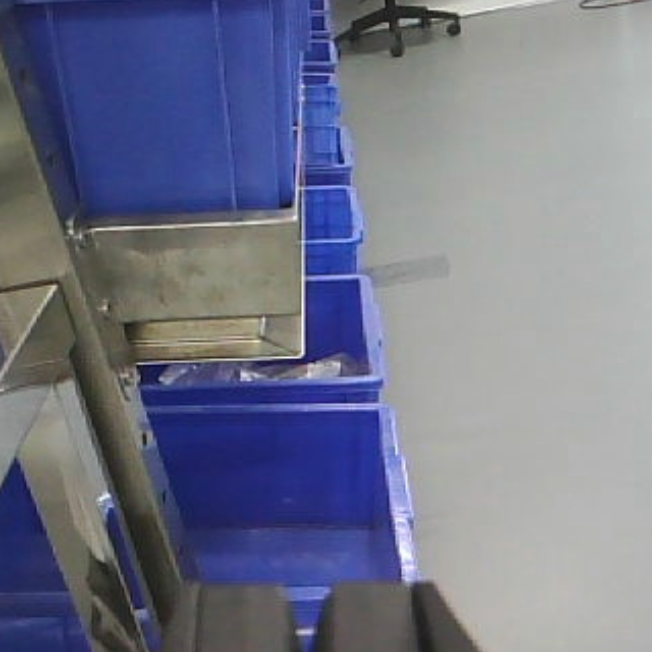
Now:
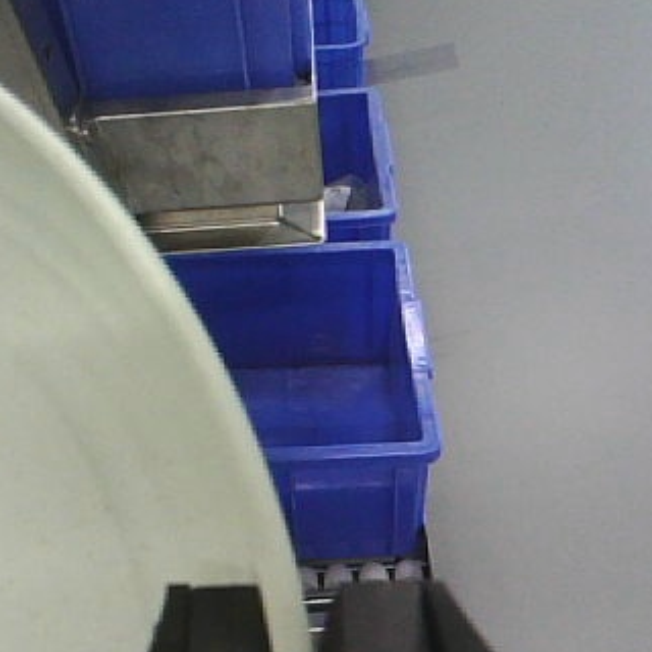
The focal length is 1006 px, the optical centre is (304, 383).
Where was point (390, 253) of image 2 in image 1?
[375, 415]
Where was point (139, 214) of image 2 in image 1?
[126, 323]
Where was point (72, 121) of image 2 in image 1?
[69, 225]
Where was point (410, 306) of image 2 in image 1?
[395, 466]
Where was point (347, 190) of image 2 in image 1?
[337, 365]
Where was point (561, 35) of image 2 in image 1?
[546, 250]
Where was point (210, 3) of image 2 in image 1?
[204, 131]
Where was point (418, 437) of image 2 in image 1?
hidden
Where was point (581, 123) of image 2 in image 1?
[566, 325]
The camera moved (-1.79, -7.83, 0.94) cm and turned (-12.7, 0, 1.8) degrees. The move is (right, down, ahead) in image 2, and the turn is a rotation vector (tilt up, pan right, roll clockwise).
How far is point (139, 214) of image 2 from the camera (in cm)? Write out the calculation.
Same point in image 1: (126, 323)
Lens distortion: small
Corrected for the turn = (126, 323) rotated by (12.7, 0, -1.8) degrees = (114, 98)
Shift in y = 98 - 214 = -116 px
Pixels from centre = 98 - 383 = -285 px
Depth = (focal length * move down - pixels from centre * move ahead) / shift = (1006 * (-7.83) - (-285) * 0.94) / (-116) = (-7876.98 - (-267.9)) / (-116) = -7609.08 / (-116) = 65.6 cm
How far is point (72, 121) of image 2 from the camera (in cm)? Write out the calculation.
Same point in image 1: (69, 225)
Lens distortion: small
Corrected for the turn = (69, 225) rotated by (12.7, 0, -1.8) degrees = (46, -8)
Shift in y = -8 - 121 = -129 px
Pixels from centre = -8 - 383 = -391 px
Depth = (focal length * move down - pixels from centre * move ahead) / shift = (1006 * (-7.83) - (-391) * 0.94) / (-129) = (-7876.98 - (-367.54)) / (-129) = -7509.44 / (-129) = 58.2 cm
